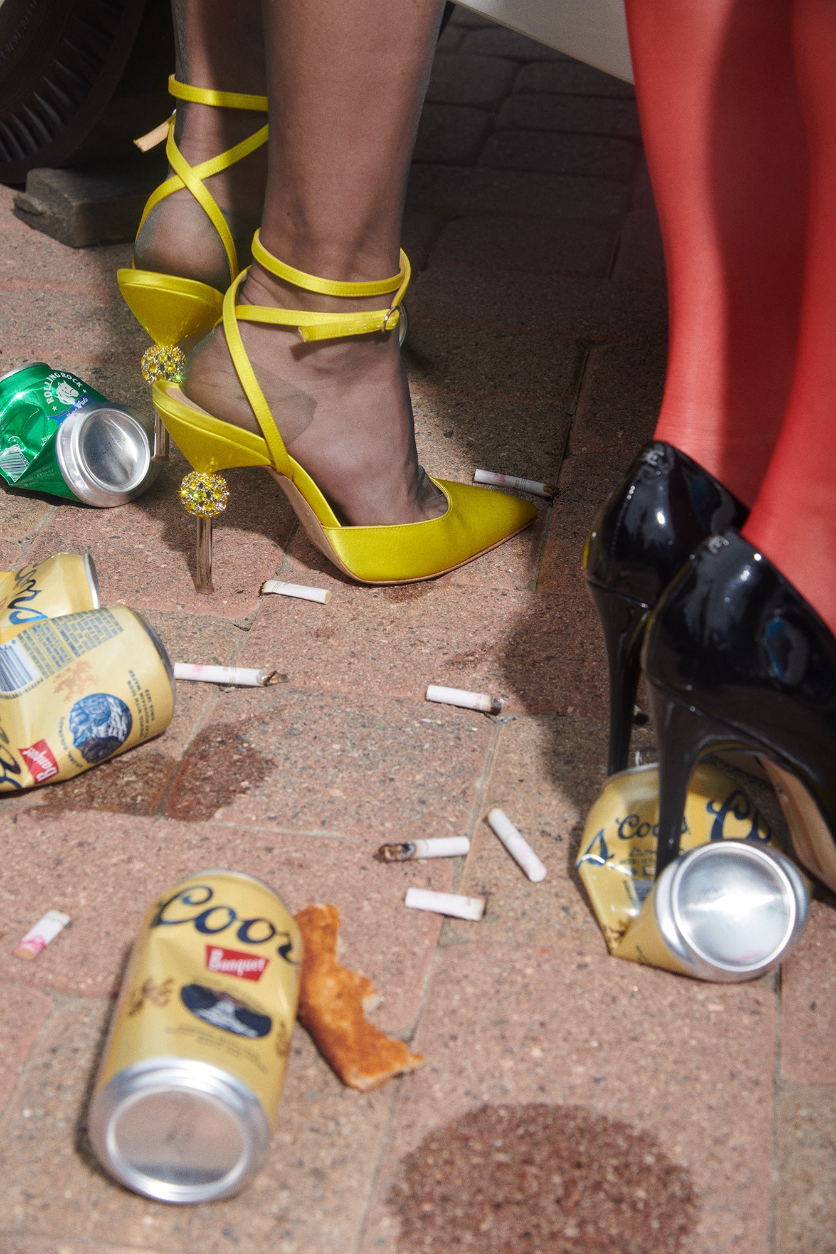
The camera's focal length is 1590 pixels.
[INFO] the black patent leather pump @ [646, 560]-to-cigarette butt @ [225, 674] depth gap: 104 mm.
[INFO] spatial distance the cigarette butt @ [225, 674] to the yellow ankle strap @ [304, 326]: 180 mm.
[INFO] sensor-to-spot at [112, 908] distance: 690 mm.
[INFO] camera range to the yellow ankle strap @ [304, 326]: 799 mm.
